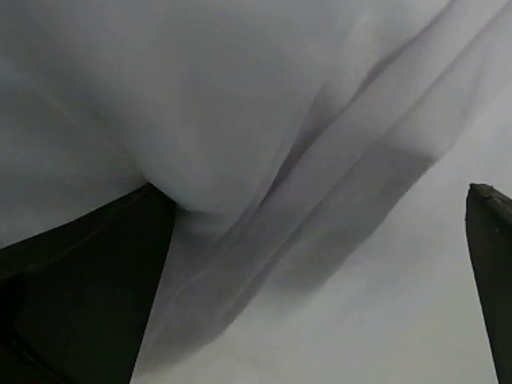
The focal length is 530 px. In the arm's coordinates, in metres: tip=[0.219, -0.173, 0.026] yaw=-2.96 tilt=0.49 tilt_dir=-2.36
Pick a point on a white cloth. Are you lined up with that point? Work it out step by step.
White cloth: at (183, 8)
Where the gripper would land: (296, 163)
Error right in the image ≈ -0.025 m
Error up in the image ≈ 0.052 m
Image right, in the arm's axes = (cos(yaw), sin(yaw)) = (cos(-2.96), sin(-2.96)) = (-0.984, -0.181)
Image up, in the arm's axes = (-sin(yaw), cos(yaw)) = (0.181, -0.984)
Move = error right * image right + error up * image up = -0.025 * (-0.984, -0.181) + 0.052 * (0.181, -0.984) = (0.034, -0.047) m
Goal = tip + move = (0.219, -0.173) + (0.034, -0.047) = (0.253, -0.220) m
Distance to move = sqrt(0.034^2 + (-0.047)^2) = 0.058 m
Lined up (within 0.02 m)? 0.058 >= 0.02, so no
